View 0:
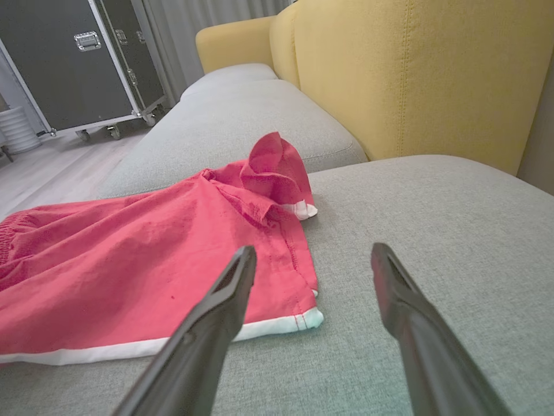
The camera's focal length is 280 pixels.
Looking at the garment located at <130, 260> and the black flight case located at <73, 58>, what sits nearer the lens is the garment.
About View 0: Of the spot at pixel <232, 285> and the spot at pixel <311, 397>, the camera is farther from the spot at pixel <311, 397>.
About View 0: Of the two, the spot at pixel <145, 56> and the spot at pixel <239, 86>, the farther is the spot at pixel <145, 56>.
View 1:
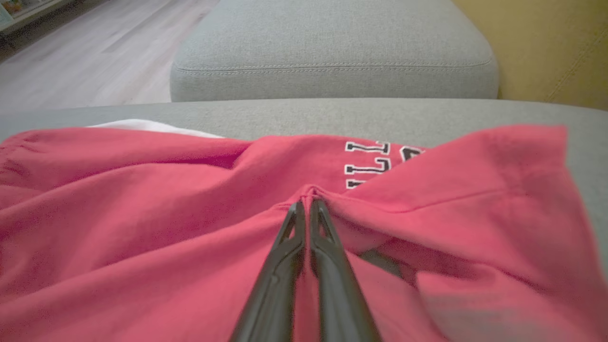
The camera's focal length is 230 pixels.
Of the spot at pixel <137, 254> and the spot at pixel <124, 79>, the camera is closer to the spot at pixel <137, 254>.
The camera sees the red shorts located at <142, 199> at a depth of 107mm.
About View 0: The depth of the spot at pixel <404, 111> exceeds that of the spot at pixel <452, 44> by 66mm.
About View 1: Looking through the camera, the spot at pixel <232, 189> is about 111mm away.
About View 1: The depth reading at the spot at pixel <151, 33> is 1353mm.
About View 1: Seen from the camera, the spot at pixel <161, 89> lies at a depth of 963mm.
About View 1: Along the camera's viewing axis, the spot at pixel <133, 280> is 92mm out.
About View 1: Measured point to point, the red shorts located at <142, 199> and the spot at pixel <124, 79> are 1301mm apart.
